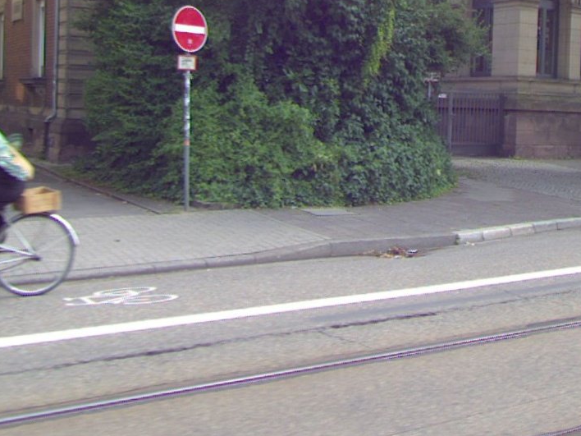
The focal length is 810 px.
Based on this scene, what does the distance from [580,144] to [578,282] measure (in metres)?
19.3

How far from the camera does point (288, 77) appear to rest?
12.8 m

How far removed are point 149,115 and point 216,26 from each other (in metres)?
1.81

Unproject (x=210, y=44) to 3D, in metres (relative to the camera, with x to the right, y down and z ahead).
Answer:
(-1.26, -2.60, 12.55)

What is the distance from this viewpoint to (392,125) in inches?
556

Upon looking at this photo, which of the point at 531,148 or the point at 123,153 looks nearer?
the point at 123,153

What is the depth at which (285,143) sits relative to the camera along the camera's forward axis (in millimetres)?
12366

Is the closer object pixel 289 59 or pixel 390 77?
pixel 289 59

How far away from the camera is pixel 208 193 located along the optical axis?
11.7 m

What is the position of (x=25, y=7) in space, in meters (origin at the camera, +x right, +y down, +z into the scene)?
(-6.35, -4.85, 19.34)

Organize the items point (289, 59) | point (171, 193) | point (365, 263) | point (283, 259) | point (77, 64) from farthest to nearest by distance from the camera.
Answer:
point (77, 64), point (289, 59), point (171, 193), point (283, 259), point (365, 263)

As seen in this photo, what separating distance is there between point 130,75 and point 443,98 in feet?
48.6

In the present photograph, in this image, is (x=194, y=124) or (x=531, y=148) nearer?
(x=194, y=124)

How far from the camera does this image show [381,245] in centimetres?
1007

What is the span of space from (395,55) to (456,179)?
3714 millimetres

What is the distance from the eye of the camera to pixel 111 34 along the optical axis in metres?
13.6

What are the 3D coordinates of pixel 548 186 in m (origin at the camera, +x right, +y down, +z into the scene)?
(5.18, -0.60, 16.01)

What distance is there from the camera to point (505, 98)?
76.9ft

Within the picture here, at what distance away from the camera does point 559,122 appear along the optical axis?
24.5 metres

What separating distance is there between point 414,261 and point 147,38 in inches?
267

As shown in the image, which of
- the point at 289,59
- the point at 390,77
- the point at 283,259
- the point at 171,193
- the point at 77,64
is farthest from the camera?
the point at 77,64

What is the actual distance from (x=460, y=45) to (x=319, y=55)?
13.5 feet

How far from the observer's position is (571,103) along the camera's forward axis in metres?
24.5
